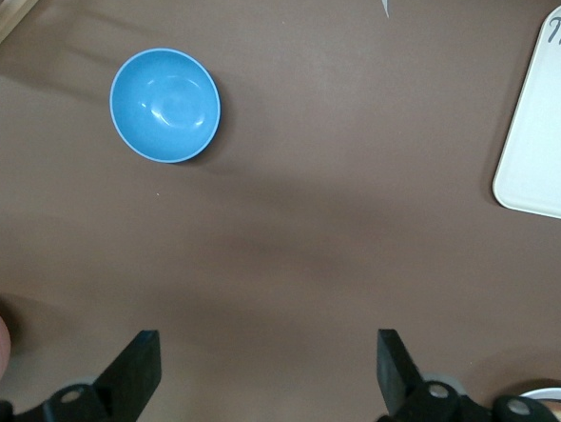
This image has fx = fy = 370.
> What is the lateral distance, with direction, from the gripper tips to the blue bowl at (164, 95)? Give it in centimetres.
Roughly 15.7 cm left for the blue bowl at (164, 95).
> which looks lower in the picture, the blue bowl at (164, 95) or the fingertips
The fingertips are lower in the picture.
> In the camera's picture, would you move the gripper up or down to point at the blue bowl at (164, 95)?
Go up to aim at the blue bowl at (164, 95).
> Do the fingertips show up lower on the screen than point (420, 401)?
No.
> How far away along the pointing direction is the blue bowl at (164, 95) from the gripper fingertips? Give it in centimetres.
32.6 cm ahead.
